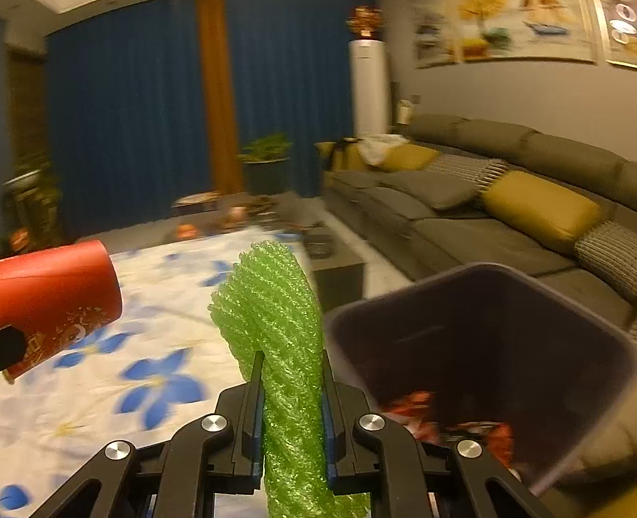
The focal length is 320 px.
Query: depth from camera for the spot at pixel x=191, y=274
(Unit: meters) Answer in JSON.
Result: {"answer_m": 0.471}
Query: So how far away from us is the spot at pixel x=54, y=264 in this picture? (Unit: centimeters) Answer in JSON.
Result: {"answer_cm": 12.5}
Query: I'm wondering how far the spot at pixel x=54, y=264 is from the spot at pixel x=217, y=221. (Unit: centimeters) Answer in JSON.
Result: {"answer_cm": 129.5}
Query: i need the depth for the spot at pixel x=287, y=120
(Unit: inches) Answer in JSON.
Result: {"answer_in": 120.5}
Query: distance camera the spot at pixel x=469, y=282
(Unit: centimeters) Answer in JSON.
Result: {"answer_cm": 33.6}
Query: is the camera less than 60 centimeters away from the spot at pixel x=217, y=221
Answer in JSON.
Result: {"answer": false}
